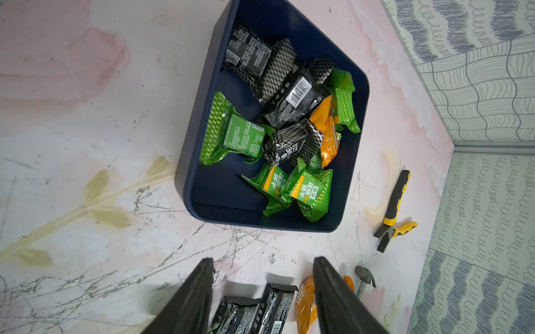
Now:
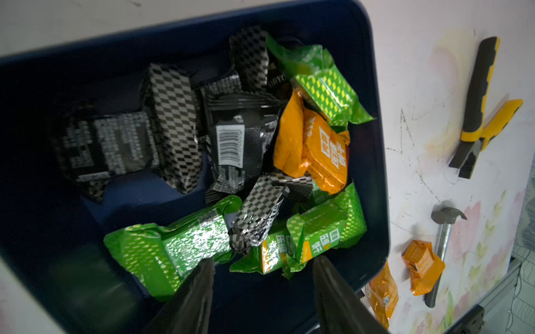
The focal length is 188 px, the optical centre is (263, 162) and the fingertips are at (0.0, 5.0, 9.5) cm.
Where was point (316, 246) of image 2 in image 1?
[303, 189]
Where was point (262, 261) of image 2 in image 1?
[266, 181]
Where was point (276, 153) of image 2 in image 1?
[314, 112]
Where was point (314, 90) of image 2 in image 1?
[340, 100]
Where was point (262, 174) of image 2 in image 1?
[301, 120]
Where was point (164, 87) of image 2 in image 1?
[286, 50]
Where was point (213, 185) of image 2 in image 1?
[267, 114]
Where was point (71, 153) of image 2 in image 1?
[233, 38]
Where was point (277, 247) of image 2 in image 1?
[277, 181]
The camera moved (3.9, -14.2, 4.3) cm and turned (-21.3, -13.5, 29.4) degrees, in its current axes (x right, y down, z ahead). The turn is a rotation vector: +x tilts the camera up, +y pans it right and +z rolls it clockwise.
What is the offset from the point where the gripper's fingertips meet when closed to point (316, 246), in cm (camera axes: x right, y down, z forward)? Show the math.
Match in image 1: (303, 189)
Lens distortion: small
Without the rotation = (303, 189) rotated by (21.3, 13.5, -29.4) degrees = (344, 81)
Shift in y = 81 − 246 = -165 px
Pixels from centre = 81 − 162 = -81 px
Depth = (focal length × move down − pixels from centre × move ahead) / shift = (188 × (-14.2) − (-81) × 4.3) / (-165) = (-2669.6 − (-348.3)) / (-165) = -2321.3 / (-165) = 14.1 cm
Right of the camera ≈ 4.0 cm
Down from the camera ≈ 5.9 cm
From the fingertips = (right, down, depth) − fingertips = (4.0, 5.9, 14.1) − (0.0, 5.0, 9.5) = (4.0, 0.9, 4.6) cm
Between the fingers? no
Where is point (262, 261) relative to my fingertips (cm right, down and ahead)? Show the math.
Match in image 1: (266, 181)
Lens distortion: small
Without the rotation = (266, 181) rotated by (21.3, 13.5, -29.4) degrees = (302, 96)
Shift in y = 96 − 261 = -165 px
Pixels from centre = 96 − 162 = -66 px
Depth = (focal length × move down − pixels from centre × move ahead) / shift = (188 × (-14.2) − (-66) × 4.3) / (-165) = (-2669.6 − (-283.8)) / (-165) = -2385.8 / (-165) = 14.5 cm
Right of the camera ≈ -0.1 cm
Down from the camera ≈ 7.1 cm
From the fingertips = (right, down, depth) − fingertips = (-0.1, 7.1, 14.5) − (0.0, 5.0, 9.5) = (-0.1, 2.1, 5.0) cm
Between the fingers? no
